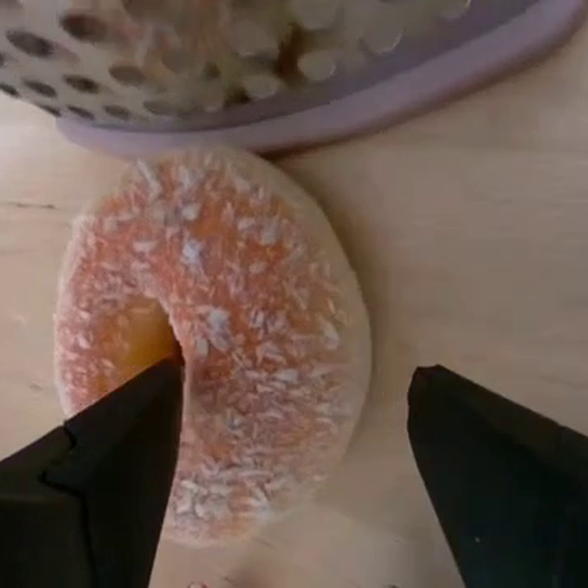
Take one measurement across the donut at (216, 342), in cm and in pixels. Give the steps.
True span ≈ 8.2 cm
Opposite edges: (103, 197), (325, 477)
Apparent span = √((325 - 103)² + (477 - 197)²) = 357 px
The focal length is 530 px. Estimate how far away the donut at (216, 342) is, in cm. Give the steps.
Distance from the camera = focal length · true span / apparent span = 530 · 8.2 / 357 = 12.2 cm
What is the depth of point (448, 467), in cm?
8.7
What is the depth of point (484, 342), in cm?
11.4
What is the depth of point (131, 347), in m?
0.126
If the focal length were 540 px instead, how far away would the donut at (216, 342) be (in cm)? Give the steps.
Distance from the camera = focal length · true span / apparent span = 540 · 8.2 / 357 = 12.4 cm
